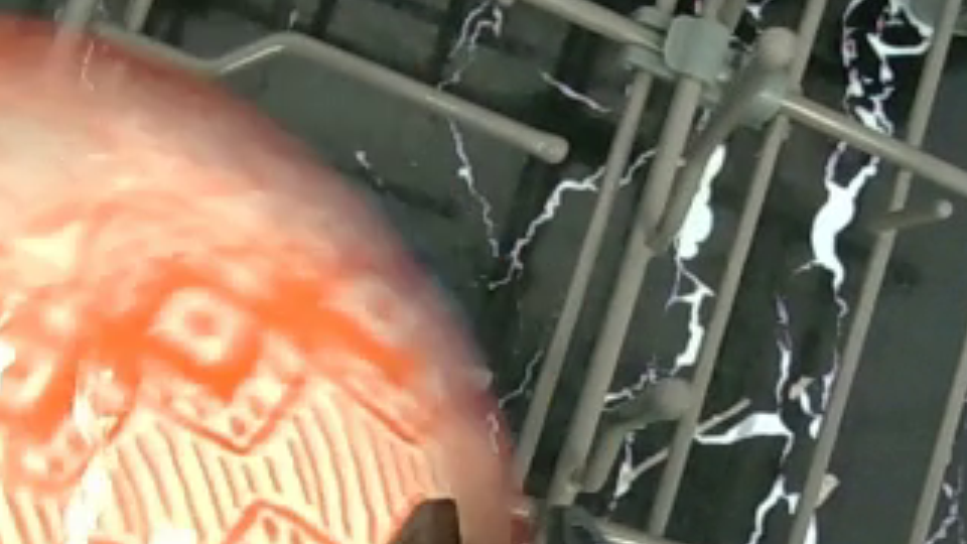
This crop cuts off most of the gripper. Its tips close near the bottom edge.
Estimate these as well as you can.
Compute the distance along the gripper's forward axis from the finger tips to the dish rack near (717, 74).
9.8 centimetres
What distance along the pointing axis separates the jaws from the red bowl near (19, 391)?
1.5 centimetres
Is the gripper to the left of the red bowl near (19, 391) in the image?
no
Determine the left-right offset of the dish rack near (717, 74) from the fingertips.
right 4.0 centimetres
